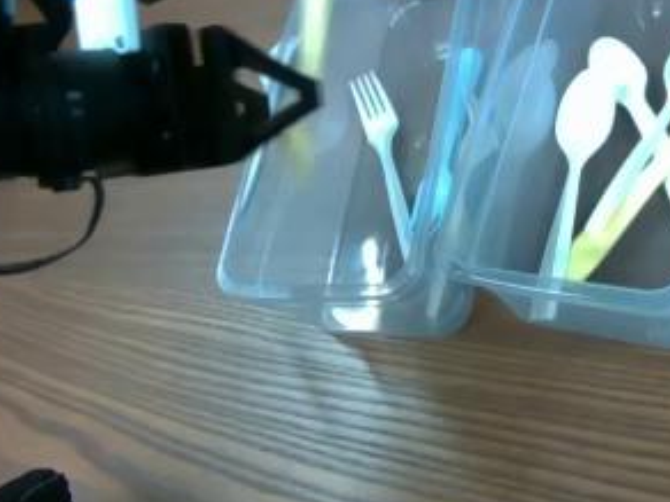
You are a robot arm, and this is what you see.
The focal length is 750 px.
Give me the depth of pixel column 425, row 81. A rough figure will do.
Depth: 56 centimetres.
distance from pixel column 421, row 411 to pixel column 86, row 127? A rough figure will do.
Looks like 25 centimetres.
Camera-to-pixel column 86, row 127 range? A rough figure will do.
I'd estimate 33 centimetres.
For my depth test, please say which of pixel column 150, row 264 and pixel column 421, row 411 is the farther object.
Pixel column 150, row 264 is the farther one.
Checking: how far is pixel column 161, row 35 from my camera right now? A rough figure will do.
I'd say 34 centimetres.
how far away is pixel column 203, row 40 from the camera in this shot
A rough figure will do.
That's 36 centimetres.
